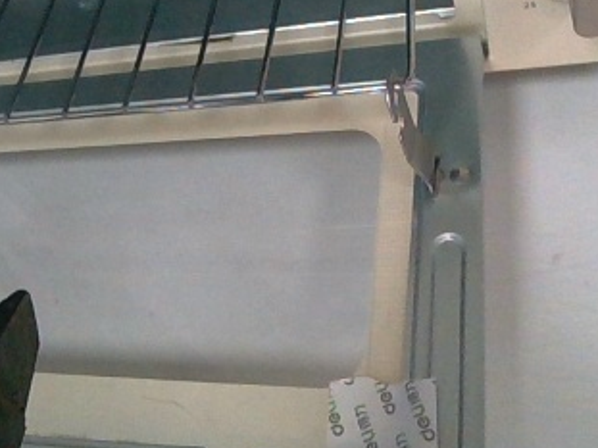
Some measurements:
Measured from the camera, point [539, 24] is 238 millimeters away.
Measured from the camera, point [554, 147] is 274 millimeters away.
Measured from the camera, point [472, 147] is 234 millimeters away.
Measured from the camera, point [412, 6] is 240 millimeters away.
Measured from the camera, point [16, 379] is 93 millimeters away.
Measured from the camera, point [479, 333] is 206 millimeters away.
